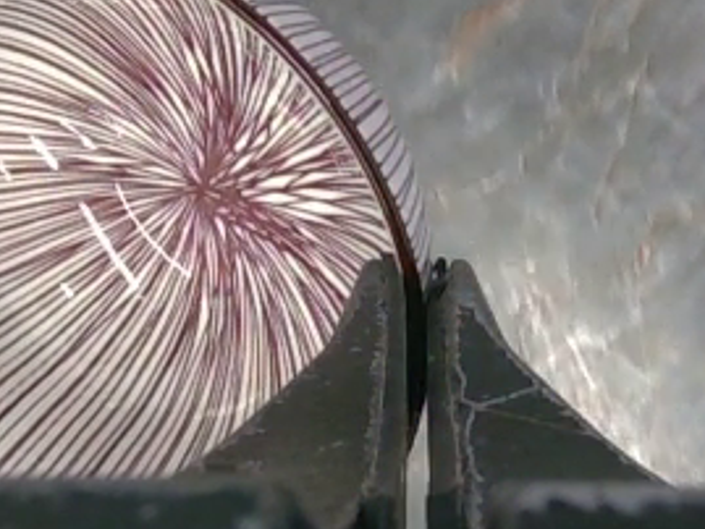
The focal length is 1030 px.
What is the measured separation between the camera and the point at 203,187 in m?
0.19

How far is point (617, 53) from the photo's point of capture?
0.31m

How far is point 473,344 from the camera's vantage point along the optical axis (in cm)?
11.1

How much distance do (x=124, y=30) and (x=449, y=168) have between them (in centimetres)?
16.3

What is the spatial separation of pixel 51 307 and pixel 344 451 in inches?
4.65

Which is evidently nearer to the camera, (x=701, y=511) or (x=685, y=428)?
(x=701, y=511)

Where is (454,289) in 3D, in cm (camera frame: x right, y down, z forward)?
(1.3, 0.3, 13.1)

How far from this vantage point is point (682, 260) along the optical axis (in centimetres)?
31.3

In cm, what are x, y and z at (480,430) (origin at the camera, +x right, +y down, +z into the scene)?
(1.1, 1.4, 8.8)

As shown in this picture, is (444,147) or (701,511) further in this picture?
(444,147)

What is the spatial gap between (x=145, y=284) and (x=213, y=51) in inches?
1.84

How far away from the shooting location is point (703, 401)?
0.31 meters

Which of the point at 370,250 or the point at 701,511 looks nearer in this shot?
the point at 701,511

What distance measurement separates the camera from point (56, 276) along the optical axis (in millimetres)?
190

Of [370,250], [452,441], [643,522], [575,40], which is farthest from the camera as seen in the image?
[575,40]

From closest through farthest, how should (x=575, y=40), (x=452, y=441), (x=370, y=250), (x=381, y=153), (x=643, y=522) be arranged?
(x=643, y=522), (x=452, y=441), (x=381, y=153), (x=370, y=250), (x=575, y=40)

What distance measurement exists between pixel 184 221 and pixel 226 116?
2.3 centimetres

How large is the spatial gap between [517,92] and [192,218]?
0.16 metres

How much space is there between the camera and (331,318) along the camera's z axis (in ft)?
0.59

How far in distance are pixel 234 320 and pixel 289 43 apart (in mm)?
70

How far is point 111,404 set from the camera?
188 mm

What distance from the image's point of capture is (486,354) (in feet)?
0.35

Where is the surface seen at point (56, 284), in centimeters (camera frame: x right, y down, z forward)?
(-5.3, 0.3, 19.0)
